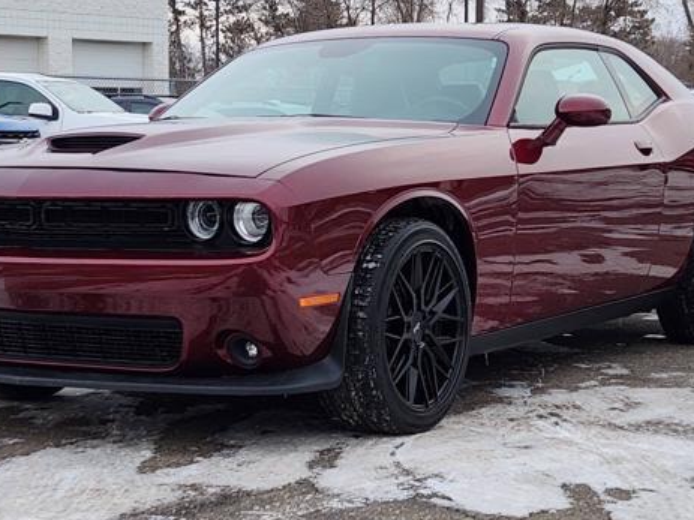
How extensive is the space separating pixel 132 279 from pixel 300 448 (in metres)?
0.72

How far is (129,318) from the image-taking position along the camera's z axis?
343 cm

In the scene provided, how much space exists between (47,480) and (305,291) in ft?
2.87

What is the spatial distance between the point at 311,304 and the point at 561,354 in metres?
2.14

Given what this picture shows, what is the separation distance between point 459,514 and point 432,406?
82 centimetres

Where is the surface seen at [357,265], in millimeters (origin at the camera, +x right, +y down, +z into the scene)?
(31, 18, 3611)

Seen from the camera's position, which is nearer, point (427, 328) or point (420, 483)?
point (420, 483)

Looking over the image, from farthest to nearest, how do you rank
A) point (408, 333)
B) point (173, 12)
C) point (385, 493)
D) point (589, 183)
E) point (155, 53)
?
point (173, 12) → point (155, 53) → point (589, 183) → point (408, 333) → point (385, 493)

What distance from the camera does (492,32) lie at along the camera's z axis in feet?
15.8

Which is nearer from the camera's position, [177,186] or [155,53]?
[177,186]

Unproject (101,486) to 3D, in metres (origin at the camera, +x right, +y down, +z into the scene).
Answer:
(-0.66, 0.61, 3.26)

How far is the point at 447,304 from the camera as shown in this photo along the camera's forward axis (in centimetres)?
392

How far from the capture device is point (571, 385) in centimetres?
456

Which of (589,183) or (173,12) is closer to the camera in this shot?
(589,183)

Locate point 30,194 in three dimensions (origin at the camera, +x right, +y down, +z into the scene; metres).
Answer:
(-0.91, -0.19, 3.50)

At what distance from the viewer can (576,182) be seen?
14.9ft

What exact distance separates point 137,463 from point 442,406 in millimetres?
992

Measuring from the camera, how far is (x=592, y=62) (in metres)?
5.25

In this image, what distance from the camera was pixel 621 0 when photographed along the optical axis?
4532 cm

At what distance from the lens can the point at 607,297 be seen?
4.87 meters

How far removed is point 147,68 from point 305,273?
32337 millimetres

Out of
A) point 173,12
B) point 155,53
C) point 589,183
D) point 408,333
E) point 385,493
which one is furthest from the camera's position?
point 173,12

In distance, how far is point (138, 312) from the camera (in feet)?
11.2
